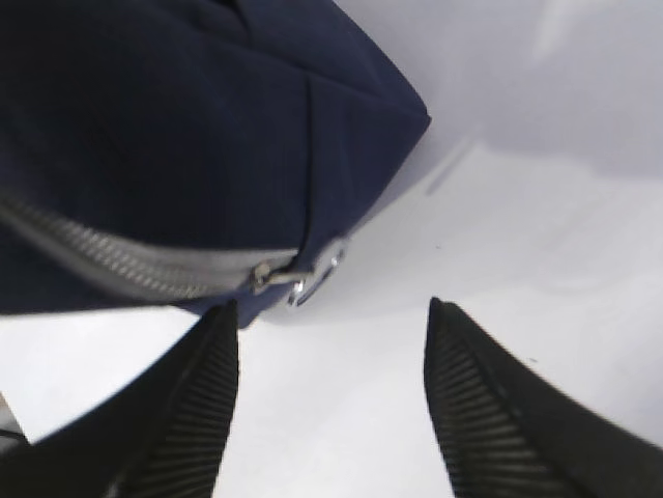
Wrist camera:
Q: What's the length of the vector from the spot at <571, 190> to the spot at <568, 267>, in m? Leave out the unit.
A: 0.031
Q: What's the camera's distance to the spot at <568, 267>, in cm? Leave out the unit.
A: 20.6
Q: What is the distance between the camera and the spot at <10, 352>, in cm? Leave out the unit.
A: 30.6
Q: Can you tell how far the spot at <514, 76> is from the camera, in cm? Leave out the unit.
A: 21.8
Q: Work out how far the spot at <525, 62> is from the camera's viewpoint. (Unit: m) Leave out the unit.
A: 0.216
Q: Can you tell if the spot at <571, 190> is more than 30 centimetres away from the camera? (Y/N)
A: N
